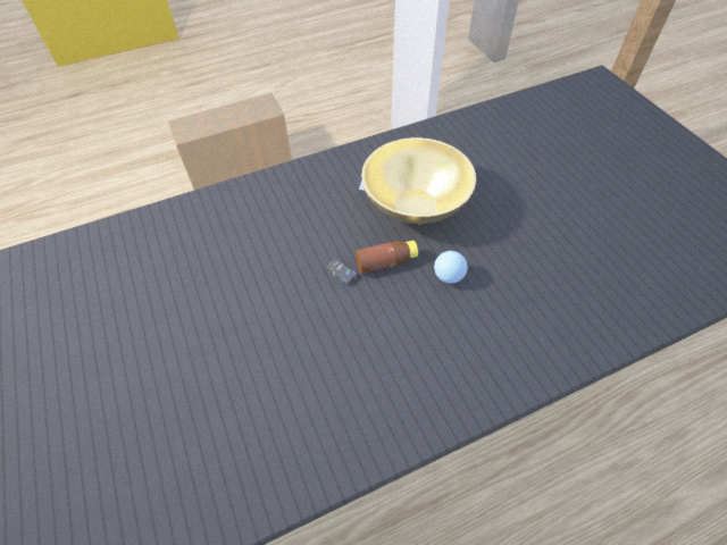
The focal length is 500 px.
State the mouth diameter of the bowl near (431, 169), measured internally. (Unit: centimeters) 20.4
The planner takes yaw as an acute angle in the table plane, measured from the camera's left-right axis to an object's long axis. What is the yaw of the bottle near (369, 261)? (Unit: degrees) 16
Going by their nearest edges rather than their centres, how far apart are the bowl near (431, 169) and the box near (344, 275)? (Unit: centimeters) 12.0
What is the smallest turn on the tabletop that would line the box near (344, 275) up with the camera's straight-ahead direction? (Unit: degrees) 48
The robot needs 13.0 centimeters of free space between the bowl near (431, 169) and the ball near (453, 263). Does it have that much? no
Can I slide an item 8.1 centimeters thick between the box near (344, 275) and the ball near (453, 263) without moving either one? yes
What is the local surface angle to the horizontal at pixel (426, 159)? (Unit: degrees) 54
